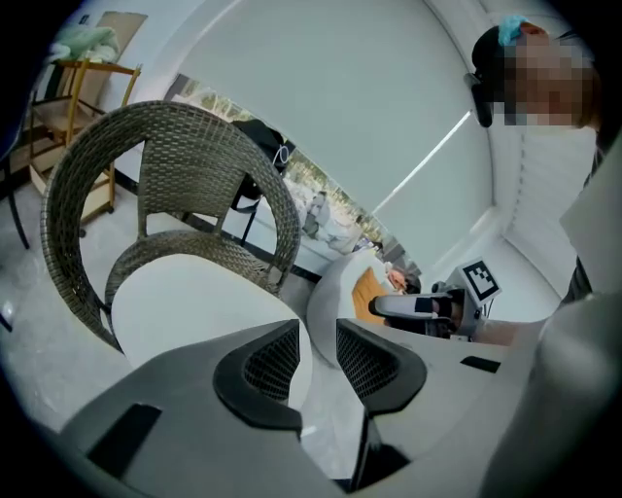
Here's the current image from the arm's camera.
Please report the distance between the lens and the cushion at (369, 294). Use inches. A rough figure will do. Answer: 39
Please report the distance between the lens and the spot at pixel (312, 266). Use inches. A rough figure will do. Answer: 46
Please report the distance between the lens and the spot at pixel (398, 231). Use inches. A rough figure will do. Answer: 54
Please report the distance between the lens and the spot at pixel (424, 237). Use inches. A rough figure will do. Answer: 60
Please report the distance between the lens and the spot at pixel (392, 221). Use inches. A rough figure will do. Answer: 51
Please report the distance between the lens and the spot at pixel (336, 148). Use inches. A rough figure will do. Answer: 33
